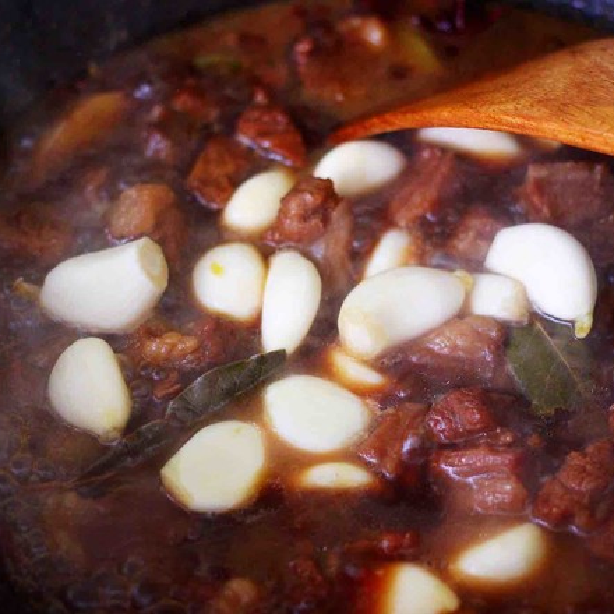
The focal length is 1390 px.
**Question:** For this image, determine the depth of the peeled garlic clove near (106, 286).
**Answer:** 30.3 centimetres

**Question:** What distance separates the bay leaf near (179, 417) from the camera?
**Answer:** 29.2 centimetres

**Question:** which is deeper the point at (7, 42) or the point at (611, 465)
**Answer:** The point at (7, 42)

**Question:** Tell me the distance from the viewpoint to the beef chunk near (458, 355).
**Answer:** 30.0 centimetres

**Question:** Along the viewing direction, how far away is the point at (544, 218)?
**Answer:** 32.2 centimetres

